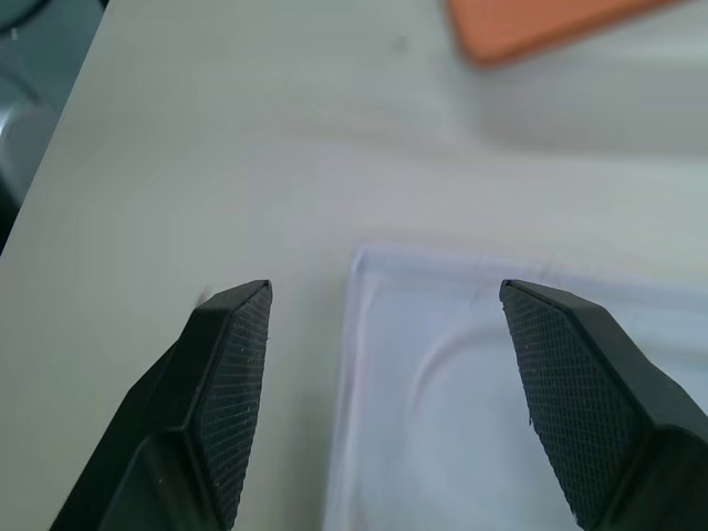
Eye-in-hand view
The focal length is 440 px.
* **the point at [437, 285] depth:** 15.0 centimeters
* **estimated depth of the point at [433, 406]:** 13.0 centimeters
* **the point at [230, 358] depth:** 7.0 centimeters
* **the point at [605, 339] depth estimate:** 6.9 centimeters
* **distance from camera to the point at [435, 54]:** 20.5 centimeters
